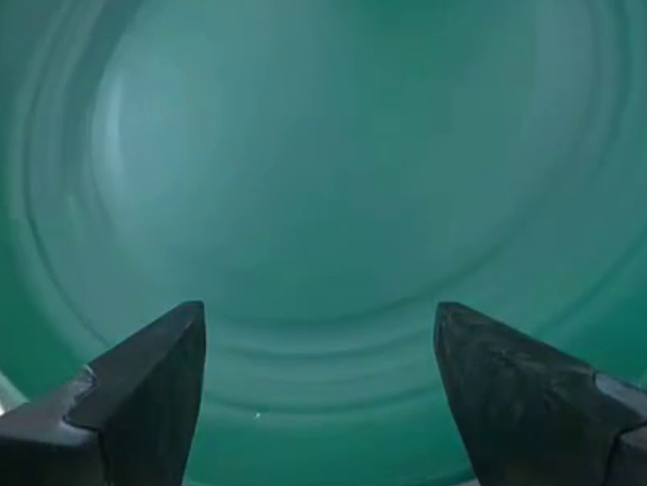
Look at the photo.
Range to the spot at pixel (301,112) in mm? 175
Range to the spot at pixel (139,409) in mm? 66
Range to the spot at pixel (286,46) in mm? 184
